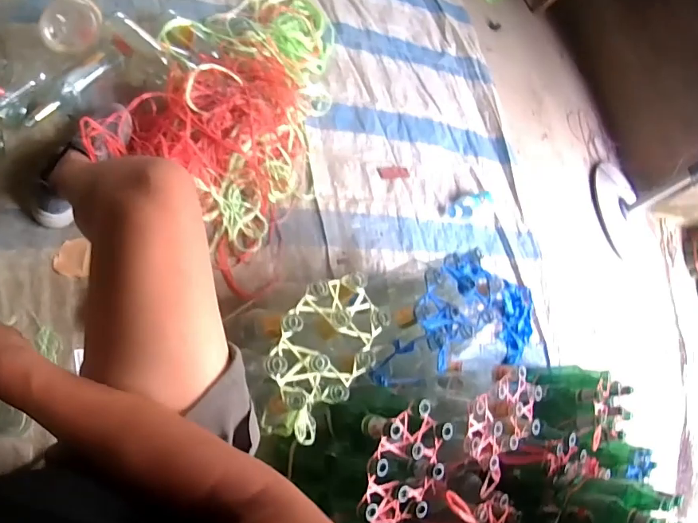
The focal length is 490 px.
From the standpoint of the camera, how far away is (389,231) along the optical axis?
114.2 centimetres

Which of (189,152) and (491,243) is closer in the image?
(189,152)

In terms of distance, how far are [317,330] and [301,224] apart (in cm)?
31.5

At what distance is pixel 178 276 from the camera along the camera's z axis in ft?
1.370

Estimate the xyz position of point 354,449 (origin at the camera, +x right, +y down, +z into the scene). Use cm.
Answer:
(2.1, 30.8, 78.4)

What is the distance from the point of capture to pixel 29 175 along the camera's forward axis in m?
0.779

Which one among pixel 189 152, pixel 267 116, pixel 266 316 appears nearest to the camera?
pixel 266 316

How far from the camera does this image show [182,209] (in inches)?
16.78

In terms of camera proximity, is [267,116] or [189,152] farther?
[267,116]

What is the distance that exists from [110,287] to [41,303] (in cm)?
47.4

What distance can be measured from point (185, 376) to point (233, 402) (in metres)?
0.057

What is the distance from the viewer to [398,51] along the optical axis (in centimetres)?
136.5

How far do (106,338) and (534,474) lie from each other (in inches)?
36.33

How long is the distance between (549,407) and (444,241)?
1.616 ft

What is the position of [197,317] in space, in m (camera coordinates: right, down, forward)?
(-0.138, 0.052, 0.432)

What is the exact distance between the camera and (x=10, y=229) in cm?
74.3

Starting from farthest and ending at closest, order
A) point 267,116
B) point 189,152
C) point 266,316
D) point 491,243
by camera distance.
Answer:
point 491,243 > point 267,116 > point 189,152 > point 266,316

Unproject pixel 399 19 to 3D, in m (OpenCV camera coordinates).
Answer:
(0.213, -0.746, 1.415)

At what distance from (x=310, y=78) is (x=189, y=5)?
0.353 meters

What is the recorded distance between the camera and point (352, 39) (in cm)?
128.3

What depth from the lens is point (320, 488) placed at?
2.490 feet

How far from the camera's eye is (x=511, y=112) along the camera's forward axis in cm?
153.6

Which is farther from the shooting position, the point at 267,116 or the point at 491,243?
the point at 491,243
